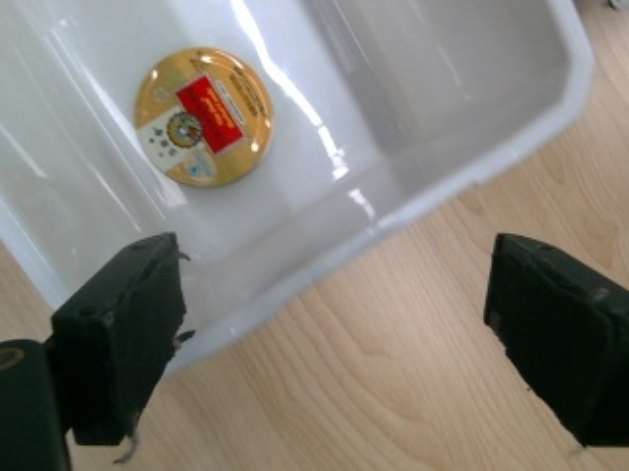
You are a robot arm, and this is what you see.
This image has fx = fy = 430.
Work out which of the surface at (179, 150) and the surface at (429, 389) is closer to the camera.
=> The surface at (179, 150)
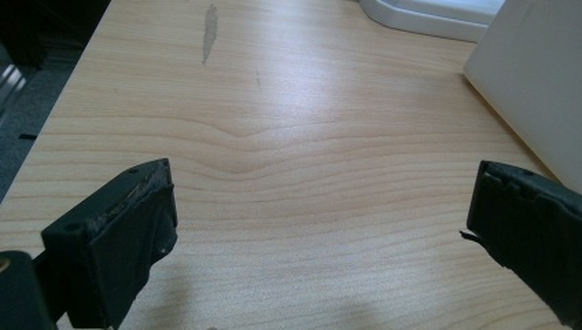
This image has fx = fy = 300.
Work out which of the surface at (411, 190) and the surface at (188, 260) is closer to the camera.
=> The surface at (188, 260)
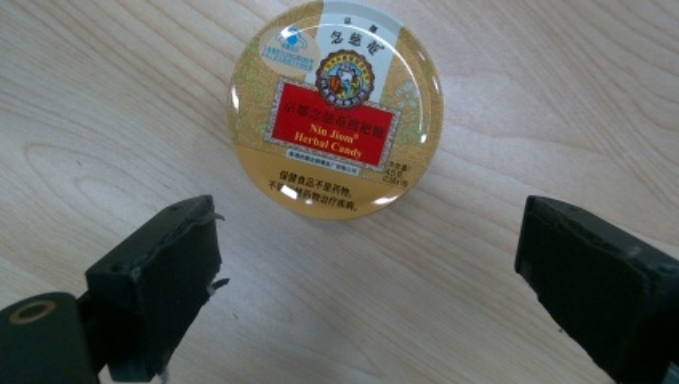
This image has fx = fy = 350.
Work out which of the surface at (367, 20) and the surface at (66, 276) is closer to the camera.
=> The surface at (367, 20)
